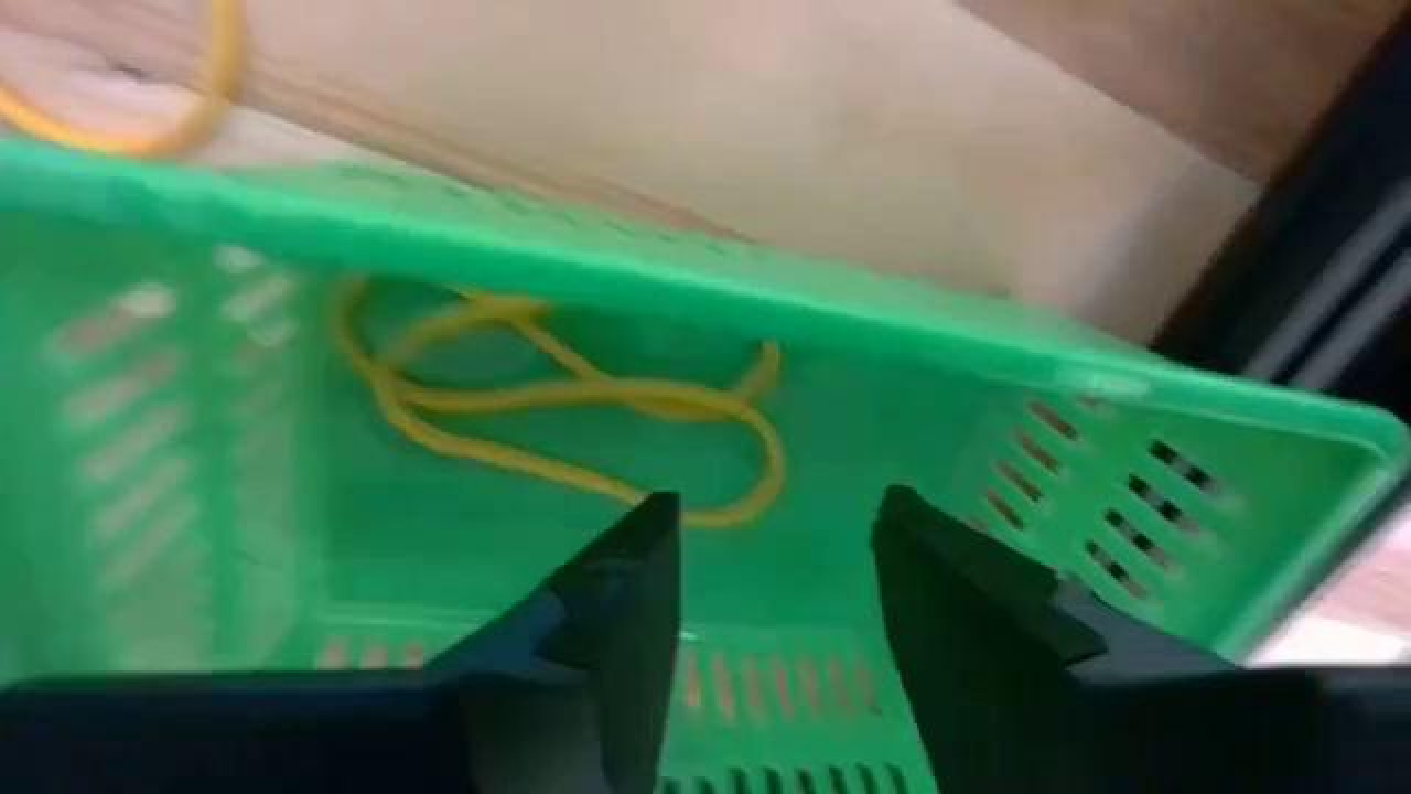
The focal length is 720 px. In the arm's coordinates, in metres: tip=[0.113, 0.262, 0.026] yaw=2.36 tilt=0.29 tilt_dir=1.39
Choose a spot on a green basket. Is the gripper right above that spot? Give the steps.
Green basket: at (243, 532)
Going straight down, the gripper lands at: (750, 407)
Error right in the picture ≈ -0.078 m
Error up in the picture ≈ 0.003 m
Picture right, in the arm's axes = (cos(yaw), sin(yaw)) = (cos(2.36), sin(2.36)) = (-0.710, 0.704)
Picture up, in the arm's axes = (-sin(yaw), cos(yaw)) = (-0.704, -0.710)
Move = error right · picture right + error up · picture up = -0.078 · (-0.710, 0.704) + 0.003 · (-0.704, -0.710) = (0.053, -0.057) m
Goal = tip + move = (0.113, 0.262) + (0.053, -0.057) = (0.166, 0.205) m
Distance to move = √(0.053² + (-0.057)²) = 0.078 m
Lined up (within 0.02 m)? 0.078 ≥ 0.02, so no
